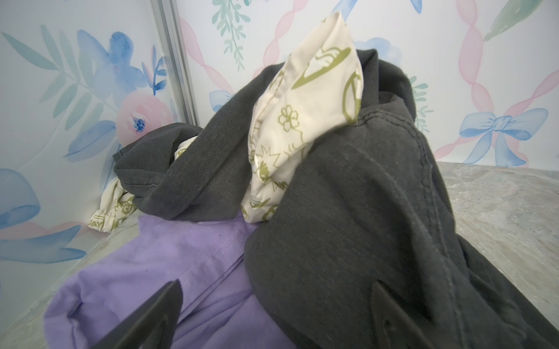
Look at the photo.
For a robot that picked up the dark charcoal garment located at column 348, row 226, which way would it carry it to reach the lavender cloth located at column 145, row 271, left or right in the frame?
left
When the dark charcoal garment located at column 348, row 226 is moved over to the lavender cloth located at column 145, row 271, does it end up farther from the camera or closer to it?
farther
